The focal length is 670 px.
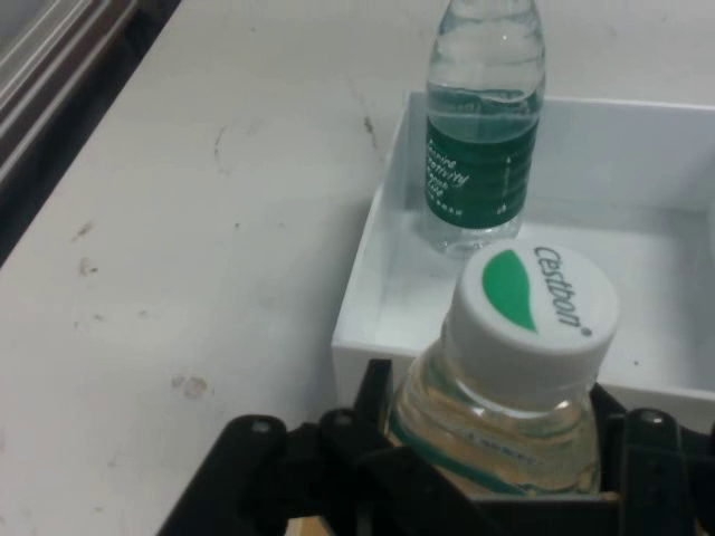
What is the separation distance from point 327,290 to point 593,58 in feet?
1.03

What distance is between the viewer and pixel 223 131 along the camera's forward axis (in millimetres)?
520

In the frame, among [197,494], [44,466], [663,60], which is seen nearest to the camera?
[197,494]

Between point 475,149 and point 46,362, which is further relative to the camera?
point 46,362

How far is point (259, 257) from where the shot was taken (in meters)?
0.43

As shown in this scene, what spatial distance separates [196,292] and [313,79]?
0.764ft

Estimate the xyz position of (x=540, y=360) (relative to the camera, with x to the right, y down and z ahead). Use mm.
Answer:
(36, 18, 134)

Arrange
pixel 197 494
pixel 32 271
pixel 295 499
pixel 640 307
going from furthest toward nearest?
1. pixel 32 271
2. pixel 640 307
3. pixel 295 499
4. pixel 197 494

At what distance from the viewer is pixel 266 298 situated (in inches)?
15.97

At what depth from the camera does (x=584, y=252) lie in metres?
0.41

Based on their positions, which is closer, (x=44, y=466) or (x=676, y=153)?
(x=44, y=466)

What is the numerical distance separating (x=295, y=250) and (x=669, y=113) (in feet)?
0.76

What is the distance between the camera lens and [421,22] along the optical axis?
60.7cm

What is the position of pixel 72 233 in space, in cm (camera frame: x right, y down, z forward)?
(-19.1, -2.2, 45.4)

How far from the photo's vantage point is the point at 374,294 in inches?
14.57

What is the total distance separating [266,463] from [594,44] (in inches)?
21.23

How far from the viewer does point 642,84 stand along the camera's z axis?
0.52 metres

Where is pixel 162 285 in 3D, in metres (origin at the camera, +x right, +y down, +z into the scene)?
(-0.121, 0.011, 0.418)

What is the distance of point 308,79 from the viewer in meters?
0.56

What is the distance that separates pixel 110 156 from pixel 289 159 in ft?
0.45

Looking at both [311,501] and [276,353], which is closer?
[311,501]

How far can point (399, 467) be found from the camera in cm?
10.9

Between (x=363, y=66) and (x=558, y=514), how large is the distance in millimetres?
505
